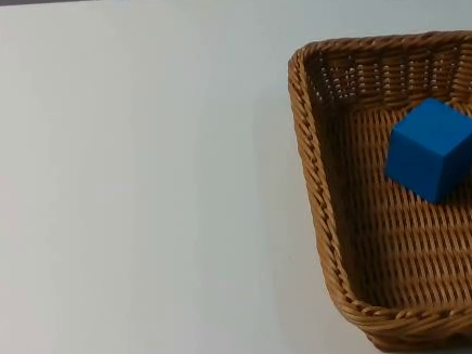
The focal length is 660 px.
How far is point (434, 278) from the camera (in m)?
0.485
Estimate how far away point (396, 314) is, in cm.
39.5
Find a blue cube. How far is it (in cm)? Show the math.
Location: (432, 147)
Opposite edges: (410, 189), (452, 108)
Size in the image = sqrt((452 - 410)^2 + (189 - 108)^2) = 91 px
Physical size: about 7.0 cm
Depth = focal length * physical size / size in the image = 660 * 7.0 / 91 = 50.8 cm
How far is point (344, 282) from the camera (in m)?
0.411
